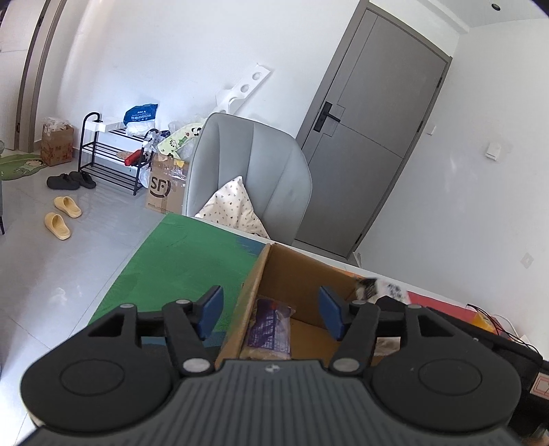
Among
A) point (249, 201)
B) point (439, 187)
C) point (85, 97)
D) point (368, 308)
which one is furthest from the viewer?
point (85, 97)

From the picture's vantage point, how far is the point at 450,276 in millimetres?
1053

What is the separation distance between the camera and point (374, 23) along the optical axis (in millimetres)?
1272

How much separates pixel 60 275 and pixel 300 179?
1.21 metres

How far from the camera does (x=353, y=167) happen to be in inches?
72.08

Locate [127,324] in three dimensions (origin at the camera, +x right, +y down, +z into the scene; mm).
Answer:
(-52, 34, 77)

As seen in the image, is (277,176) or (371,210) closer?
(277,176)

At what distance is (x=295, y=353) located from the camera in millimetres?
284

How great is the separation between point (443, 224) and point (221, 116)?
1.27 metres

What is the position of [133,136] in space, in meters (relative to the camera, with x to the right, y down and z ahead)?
(-0.997, -0.679, 1.575)

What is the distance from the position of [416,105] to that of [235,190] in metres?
1.67

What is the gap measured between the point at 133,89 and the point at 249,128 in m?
1.42

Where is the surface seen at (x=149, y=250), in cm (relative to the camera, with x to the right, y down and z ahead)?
(-17.9, 3.0, 34.4)

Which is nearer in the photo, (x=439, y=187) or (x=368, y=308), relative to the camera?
(x=368, y=308)

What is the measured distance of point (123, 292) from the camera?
0.26m

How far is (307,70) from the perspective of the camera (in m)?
1.50

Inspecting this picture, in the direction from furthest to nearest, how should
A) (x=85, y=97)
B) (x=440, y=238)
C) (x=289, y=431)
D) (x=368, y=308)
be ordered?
(x=85, y=97)
(x=440, y=238)
(x=368, y=308)
(x=289, y=431)

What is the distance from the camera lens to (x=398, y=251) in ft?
5.14

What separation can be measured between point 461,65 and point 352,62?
88.8 centimetres

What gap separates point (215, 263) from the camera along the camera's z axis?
383 millimetres

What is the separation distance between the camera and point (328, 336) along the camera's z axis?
12.92 inches

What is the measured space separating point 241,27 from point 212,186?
4.603ft

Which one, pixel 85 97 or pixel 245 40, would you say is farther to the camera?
pixel 85 97
